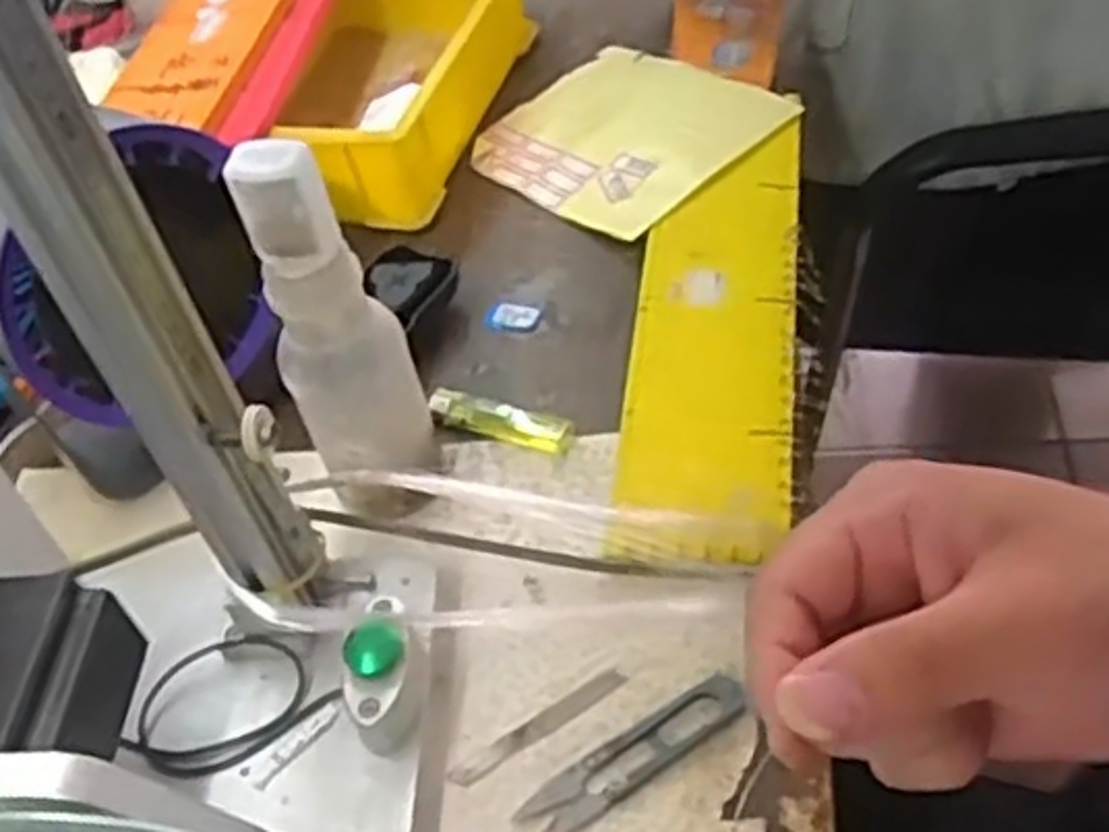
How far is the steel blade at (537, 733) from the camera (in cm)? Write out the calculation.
Opposite edges: (452, 782), (623, 674)
Real span ≈ 8.3 cm
Span in pixels = √((623 - 452)² + (782 - 674)²) = 202 px
Focal length ≈ 1180 px
Depth = focal length · real span / span in pixels = 1180 · 8.3 / 202 = 48.5 cm
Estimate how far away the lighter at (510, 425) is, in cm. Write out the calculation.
Opposite edges: (428, 402), (573, 441)
Real span ≈ 7.6 cm
Span in pixels = √((573 - 428)² + (441 - 402)²) = 150 px
Depth = focal length · real span / span in pixels = 1180 · 7.6 / 150 = 59.8 cm
